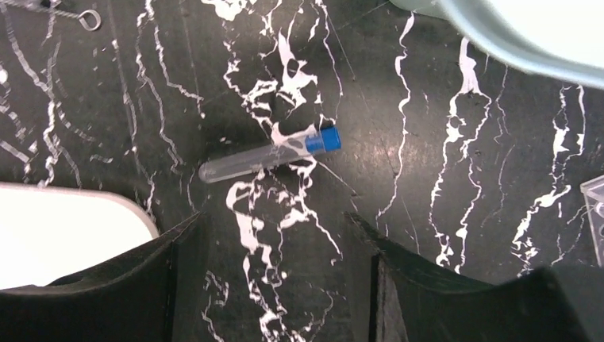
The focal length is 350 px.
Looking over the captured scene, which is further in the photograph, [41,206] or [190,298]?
[41,206]

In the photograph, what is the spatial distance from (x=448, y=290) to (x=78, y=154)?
21.8 cm

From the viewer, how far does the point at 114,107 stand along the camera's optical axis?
0.642ft

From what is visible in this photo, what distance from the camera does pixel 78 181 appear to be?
0.210m

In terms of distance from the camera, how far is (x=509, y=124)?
0.675ft

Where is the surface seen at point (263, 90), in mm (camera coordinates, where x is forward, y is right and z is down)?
(195, -22, -46)

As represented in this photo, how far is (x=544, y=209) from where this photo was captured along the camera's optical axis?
22.6 centimetres

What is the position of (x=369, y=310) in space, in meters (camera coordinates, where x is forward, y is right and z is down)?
(0.101, 0.020, 0.041)

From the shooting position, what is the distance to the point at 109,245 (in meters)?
0.219

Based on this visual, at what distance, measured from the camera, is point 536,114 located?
0.204 meters

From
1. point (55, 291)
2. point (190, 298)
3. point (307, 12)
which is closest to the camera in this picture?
point (55, 291)

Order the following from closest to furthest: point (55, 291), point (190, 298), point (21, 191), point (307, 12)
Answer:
point (55, 291) < point (190, 298) < point (307, 12) < point (21, 191)

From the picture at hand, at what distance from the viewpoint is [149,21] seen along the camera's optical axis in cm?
18.1

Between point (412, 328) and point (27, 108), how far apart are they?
0.759ft

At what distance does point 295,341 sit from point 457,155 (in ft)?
0.584

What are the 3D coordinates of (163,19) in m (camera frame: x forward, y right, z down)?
(0.181, -0.073, -0.080)

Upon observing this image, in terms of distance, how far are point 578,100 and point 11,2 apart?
0.316m

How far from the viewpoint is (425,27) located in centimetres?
18.6

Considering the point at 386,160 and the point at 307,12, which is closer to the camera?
the point at 307,12

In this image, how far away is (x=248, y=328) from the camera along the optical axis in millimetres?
253

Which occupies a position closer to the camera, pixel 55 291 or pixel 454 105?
pixel 55 291

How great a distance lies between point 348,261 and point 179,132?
12.7cm

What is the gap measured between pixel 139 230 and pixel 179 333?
12.5cm
